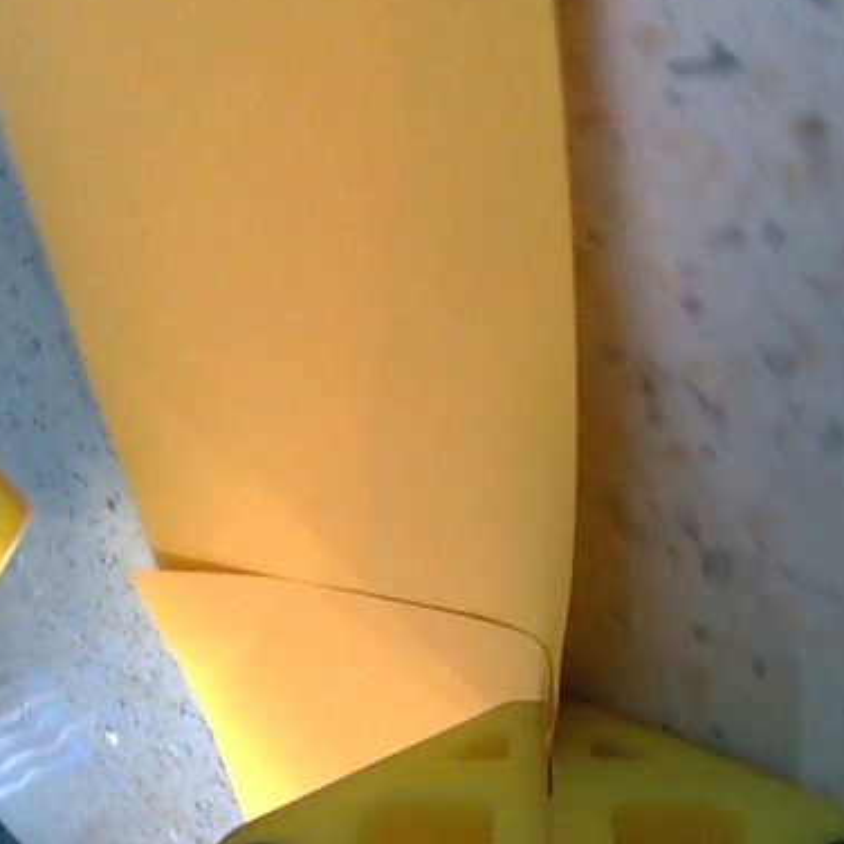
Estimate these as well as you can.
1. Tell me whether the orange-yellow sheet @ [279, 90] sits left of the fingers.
yes
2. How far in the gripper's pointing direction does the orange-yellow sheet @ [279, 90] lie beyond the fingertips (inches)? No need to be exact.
1
